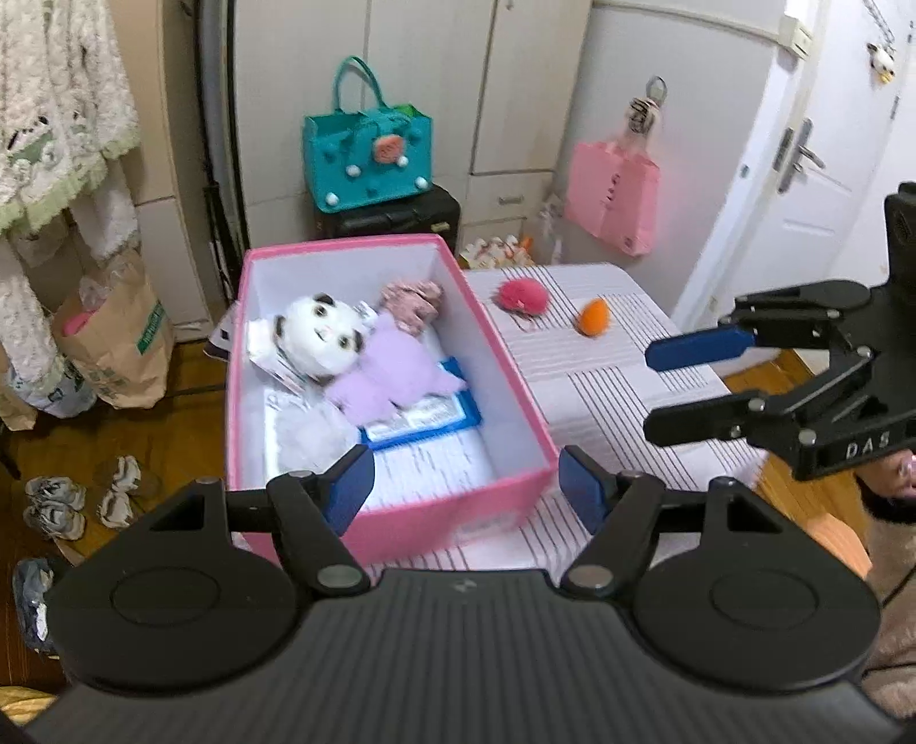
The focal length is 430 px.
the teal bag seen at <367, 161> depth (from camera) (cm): 88.1
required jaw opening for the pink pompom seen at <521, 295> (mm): 67
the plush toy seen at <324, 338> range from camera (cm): 33.0
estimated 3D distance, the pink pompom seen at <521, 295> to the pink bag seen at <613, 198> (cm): 76.9
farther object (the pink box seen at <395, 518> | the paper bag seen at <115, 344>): paper bag
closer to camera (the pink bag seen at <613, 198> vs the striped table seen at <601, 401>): striped table
